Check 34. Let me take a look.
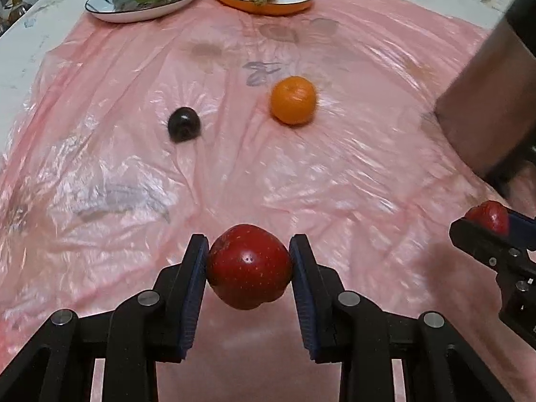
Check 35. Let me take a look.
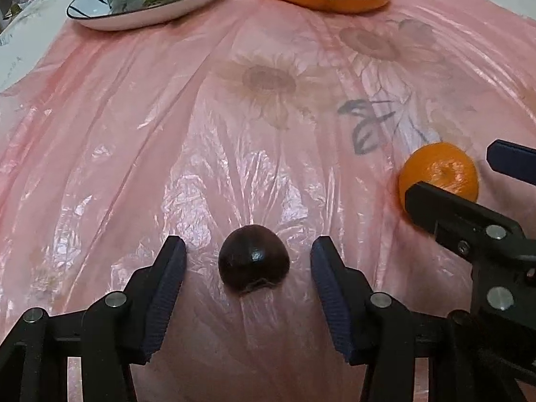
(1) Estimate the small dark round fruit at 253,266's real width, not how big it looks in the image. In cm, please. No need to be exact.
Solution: 3 cm
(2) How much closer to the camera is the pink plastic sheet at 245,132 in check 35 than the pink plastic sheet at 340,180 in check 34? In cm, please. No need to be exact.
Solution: 8 cm
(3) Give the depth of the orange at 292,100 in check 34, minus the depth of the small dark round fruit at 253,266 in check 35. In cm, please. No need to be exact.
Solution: 14 cm
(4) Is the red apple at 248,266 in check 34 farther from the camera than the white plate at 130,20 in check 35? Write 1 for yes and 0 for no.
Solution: 0
